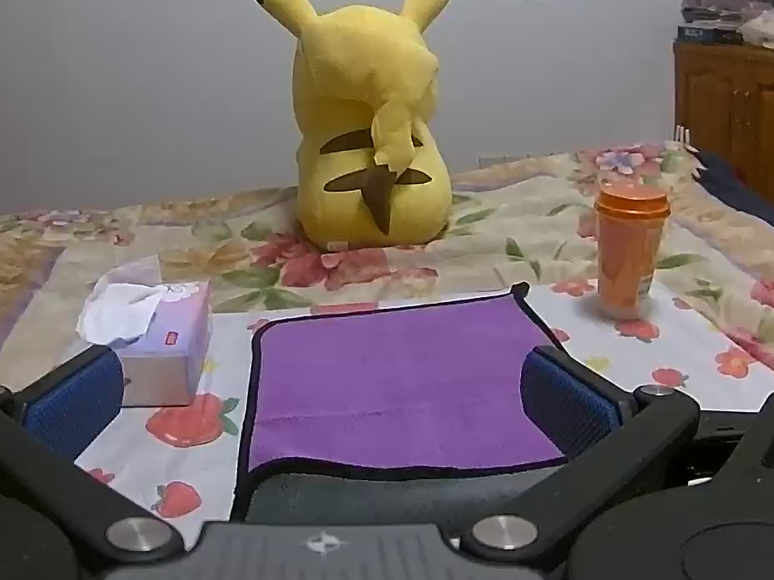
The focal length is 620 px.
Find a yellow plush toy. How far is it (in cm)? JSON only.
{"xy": [373, 182], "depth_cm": 83.3}
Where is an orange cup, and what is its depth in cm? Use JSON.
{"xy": [632, 212], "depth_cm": 55.0}
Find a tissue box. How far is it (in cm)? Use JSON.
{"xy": [161, 366], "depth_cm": 49.4}
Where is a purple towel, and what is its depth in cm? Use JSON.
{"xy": [392, 389], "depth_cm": 50.6}
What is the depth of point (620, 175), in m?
1.102
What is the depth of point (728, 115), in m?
1.611
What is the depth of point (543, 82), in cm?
187.1
